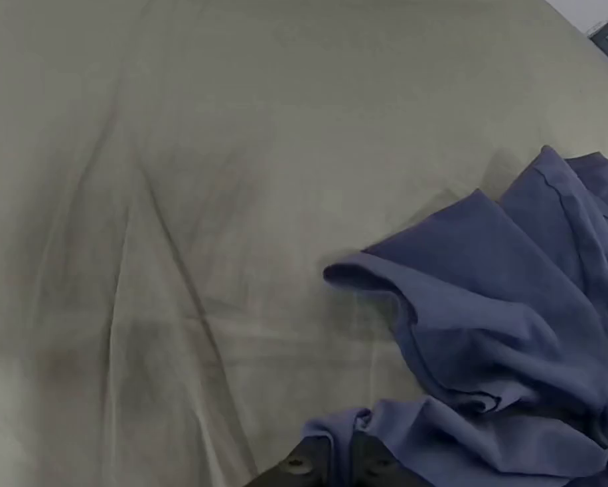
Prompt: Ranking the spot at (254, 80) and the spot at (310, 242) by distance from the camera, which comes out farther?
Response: spot at (254, 80)

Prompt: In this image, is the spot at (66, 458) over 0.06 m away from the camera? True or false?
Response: true

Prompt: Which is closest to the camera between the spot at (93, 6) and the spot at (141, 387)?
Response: spot at (141, 387)

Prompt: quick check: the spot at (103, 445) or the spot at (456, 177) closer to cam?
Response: spot at (103, 445)

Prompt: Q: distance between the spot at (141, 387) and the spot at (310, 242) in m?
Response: 0.092

